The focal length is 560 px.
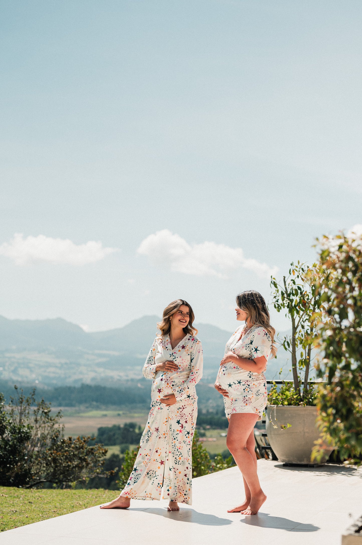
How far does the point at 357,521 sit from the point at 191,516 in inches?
74.6

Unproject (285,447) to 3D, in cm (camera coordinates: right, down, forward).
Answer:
(121, 203, 649)

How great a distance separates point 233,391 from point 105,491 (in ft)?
12.5

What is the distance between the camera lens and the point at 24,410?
10875mm

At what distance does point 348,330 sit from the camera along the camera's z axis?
7.91ft

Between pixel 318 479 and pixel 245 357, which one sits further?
pixel 318 479

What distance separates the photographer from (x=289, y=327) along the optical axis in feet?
23.0

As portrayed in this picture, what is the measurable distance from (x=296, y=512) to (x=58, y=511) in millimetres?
2121

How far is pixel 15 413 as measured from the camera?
418 inches

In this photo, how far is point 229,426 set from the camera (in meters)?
4.16

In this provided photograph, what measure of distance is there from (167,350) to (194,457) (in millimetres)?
4517

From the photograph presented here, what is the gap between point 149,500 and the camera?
15.6 feet

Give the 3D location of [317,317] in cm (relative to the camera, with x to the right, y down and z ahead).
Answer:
(64, 21, 261)

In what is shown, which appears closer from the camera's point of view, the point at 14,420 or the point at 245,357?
the point at 245,357

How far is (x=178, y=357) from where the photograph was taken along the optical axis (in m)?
4.43

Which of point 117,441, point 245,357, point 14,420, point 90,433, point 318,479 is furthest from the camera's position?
point 90,433

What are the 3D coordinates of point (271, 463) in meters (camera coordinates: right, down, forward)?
(1.09, 2.30, 6.74)

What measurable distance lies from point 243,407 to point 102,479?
1523 cm

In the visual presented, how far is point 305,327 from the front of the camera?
22.2 ft

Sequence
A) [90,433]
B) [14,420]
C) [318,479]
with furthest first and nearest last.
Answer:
1. [90,433]
2. [14,420]
3. [318,479]

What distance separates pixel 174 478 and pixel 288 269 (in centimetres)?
319

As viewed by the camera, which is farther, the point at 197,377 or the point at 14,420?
the point at 14,420

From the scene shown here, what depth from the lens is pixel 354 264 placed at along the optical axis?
2.43m
